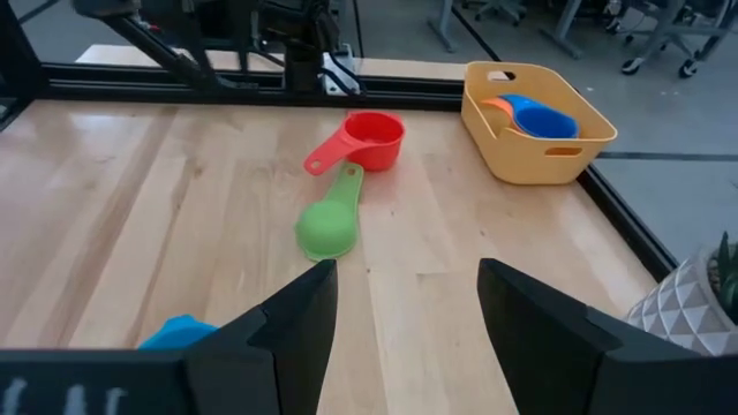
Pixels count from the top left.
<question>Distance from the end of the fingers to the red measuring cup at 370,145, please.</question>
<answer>My estimate: 32.5 centimetres.</answer>
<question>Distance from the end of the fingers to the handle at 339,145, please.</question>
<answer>My estimate: 32.4 centimetres.</answer>
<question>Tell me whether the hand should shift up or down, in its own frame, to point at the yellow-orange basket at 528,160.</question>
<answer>You'd move down.</answer>
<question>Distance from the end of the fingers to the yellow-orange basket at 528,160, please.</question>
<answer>My estimate: 37.9 centimetres.</answer>
